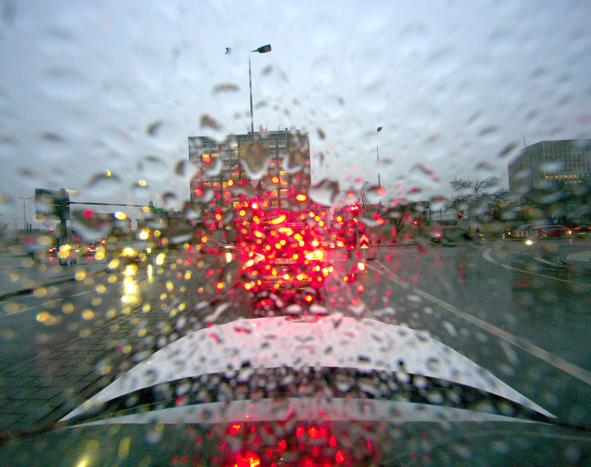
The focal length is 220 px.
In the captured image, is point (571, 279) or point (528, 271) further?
point (528, 271)

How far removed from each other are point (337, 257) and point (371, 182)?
6074mm

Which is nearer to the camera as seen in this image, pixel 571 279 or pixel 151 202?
pixel 571 279

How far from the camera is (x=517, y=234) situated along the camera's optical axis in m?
22.2

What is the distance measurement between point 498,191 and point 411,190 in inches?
1727

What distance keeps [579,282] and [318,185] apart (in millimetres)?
12402

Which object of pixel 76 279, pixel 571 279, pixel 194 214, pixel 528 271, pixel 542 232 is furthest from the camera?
pixel 194 214

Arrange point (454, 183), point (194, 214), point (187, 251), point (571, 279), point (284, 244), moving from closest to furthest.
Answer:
point (284, 244), point (571, 279), point (187, 251), point (454, 183), point (194, 214)

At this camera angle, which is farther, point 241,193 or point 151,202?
point 151,202

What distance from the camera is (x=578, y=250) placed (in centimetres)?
1121

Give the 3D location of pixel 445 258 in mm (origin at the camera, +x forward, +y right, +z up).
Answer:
(11335, 7465, -1305)

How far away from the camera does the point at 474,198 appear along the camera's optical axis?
4187 centimetres

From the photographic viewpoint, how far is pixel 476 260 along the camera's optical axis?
10385mm

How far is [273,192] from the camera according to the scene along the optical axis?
1288cm

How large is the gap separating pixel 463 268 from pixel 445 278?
8.27ft

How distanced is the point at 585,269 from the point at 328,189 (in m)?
12.1

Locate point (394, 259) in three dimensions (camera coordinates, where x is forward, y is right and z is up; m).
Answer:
(11.92, 5.10, -1.48)

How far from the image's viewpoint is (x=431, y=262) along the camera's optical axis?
10744 mm

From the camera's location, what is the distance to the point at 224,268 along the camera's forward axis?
9.78 metres

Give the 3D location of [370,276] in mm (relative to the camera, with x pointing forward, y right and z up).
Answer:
(12198, 3901, -2407)

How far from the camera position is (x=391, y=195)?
11941 millimetres

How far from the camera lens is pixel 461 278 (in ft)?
22.5

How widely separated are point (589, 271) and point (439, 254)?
5.65 meters
